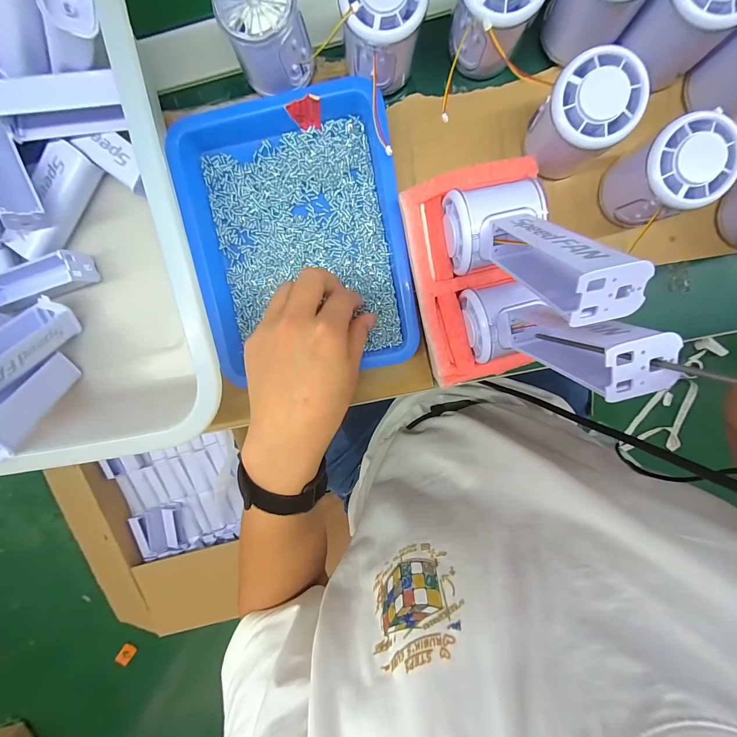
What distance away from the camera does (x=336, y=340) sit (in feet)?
0.721

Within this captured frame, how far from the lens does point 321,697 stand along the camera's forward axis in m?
0.198

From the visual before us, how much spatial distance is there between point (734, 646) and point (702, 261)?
0.274 metres

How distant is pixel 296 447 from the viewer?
22.4cm

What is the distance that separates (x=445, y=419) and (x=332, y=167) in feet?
0.912

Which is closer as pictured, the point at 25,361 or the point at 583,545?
the point at 583,545

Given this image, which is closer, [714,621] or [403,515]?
[714,621]

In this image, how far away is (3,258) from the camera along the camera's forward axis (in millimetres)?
278

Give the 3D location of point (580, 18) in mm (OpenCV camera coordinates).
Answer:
(144, -238, 226)

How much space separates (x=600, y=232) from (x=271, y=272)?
0.925 feet

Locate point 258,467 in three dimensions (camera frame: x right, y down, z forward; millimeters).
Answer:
(-77, 69, 235)

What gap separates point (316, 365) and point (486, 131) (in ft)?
0.769

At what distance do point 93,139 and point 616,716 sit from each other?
0.469m

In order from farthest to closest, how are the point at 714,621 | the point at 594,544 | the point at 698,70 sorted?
the point at 698,70, the point at 594,544, the point at 714,621

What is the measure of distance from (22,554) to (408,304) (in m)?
1.899

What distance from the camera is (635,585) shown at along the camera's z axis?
0.187 meters

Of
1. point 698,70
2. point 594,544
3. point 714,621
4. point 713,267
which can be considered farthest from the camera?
point 713,267

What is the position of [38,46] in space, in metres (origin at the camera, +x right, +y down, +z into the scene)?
(-0.229, -0.223, 0.231)

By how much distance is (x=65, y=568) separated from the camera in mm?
1521

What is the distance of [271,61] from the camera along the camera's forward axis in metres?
0.234

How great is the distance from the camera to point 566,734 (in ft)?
0.465

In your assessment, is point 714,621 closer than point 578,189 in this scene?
Yes

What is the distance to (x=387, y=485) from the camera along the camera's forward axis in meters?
0.361
